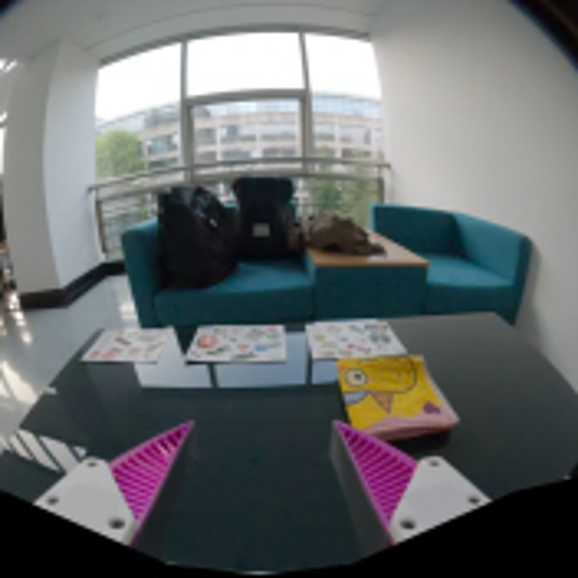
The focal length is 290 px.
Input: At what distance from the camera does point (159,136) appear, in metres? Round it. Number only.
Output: 2.63
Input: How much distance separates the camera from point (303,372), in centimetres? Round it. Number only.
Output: 52
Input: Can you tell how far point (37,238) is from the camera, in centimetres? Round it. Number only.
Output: 191
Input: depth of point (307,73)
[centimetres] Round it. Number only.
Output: 244
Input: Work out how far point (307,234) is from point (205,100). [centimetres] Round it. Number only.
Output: 248
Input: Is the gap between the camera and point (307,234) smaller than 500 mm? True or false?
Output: False.
